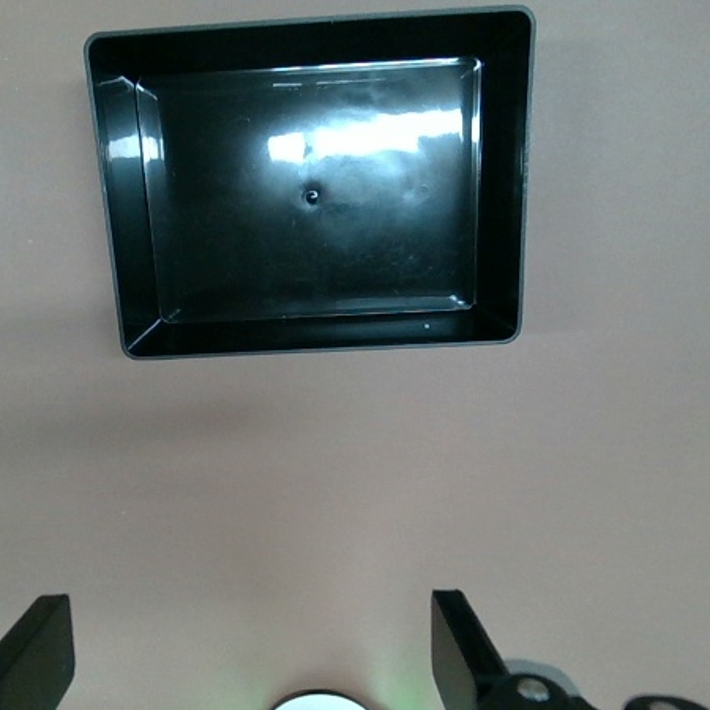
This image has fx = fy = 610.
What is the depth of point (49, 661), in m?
0.136
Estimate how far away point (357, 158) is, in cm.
53.8
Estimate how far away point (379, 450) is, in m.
0.615
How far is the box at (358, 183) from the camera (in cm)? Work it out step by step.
Real span ≈ 32.4 cm
Endpoints: (106, 198), (525, 174)
Apparent span = √((525 − 106)² + (198 − 174)²) = 420 px
Distance = focal length × real span / apparent span = 610 × 32.4 / 420 = 47.1 cm
